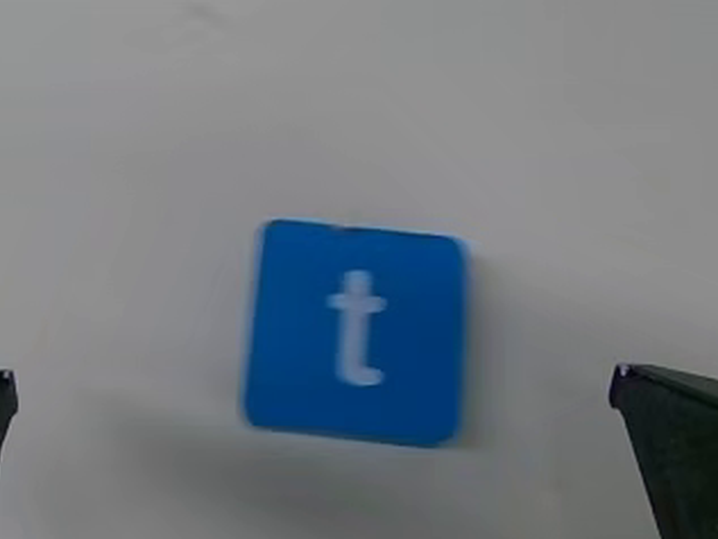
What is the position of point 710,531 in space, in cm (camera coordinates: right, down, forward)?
(3.2, 2.4, 8.6)

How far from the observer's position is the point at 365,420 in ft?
0.442

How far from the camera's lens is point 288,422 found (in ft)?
0.435

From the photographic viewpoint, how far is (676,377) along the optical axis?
0.338 feet

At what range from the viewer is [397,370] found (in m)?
0.138

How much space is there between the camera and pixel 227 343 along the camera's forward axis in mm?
141

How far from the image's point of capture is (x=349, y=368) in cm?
13.7

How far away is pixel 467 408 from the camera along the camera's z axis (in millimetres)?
142

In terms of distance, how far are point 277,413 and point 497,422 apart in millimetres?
35

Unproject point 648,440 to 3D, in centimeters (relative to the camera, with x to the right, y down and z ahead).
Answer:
(3.1, 1.9, 10.2)

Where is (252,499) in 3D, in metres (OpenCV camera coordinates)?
(-0.016, 0.035, 0.132)

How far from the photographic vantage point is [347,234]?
0.145 m

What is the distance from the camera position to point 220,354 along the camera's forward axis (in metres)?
0.140
